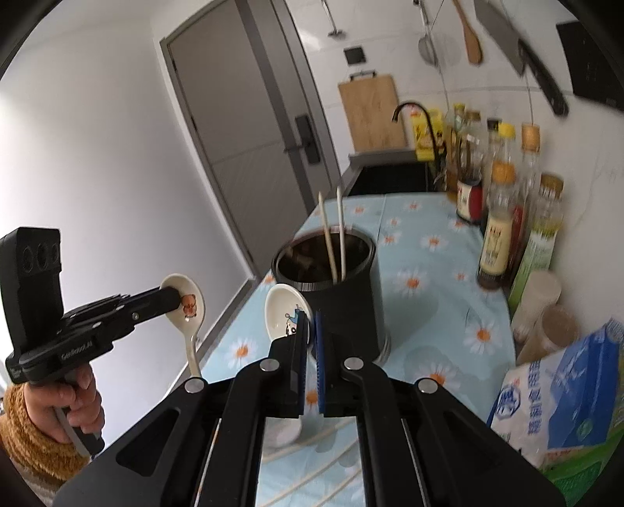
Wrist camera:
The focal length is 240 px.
1. Are the camera and the point at x=203, y=211 separated by more than 2100 mm?
1. Yes
2. No
2
2. How much distance separates the camera from the point at x=263, y=221?
1. 3040 mm
2. 5722 mm
3. 858 mm
4. 1615 mm
4
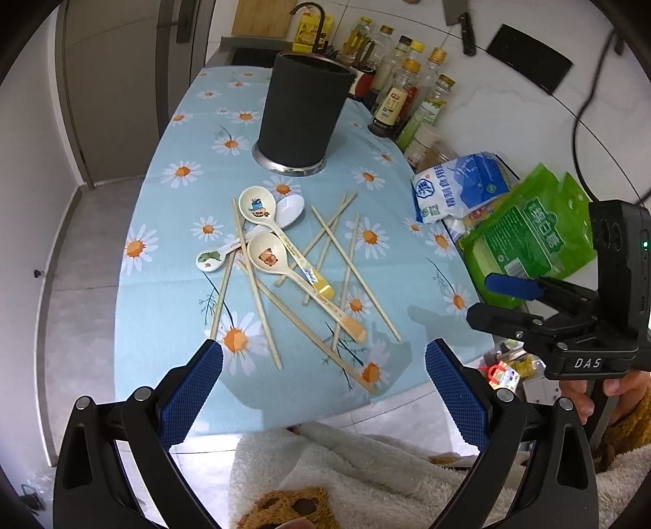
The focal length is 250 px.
3. Are the camera and the point at x=233, y=200 separated by more than 500 mm?
1. No
2. Yes
1
4. How much distance separates the camera from the point at x=355, y=135?
1. 823 mm
2. 469 mm
2
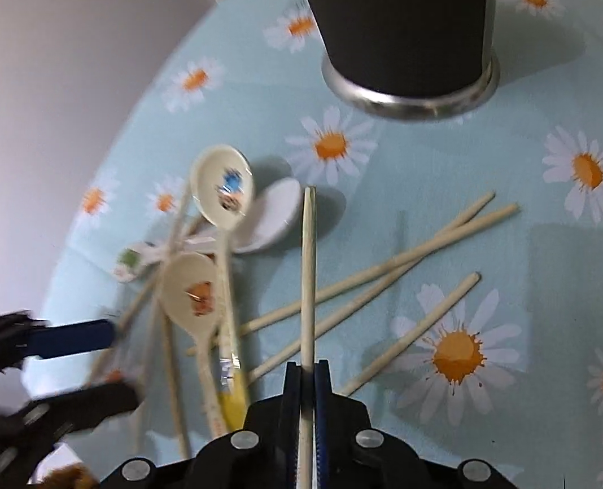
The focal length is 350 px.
5. Are the camera and the point at x=61, y=278 separated by more than 600 mm?
1. Yes
2. No
2
6. How much distance separates the camera from the point at x=298, y=87?
1. 223 mm
2. 558 mm
3. 353 mm
1
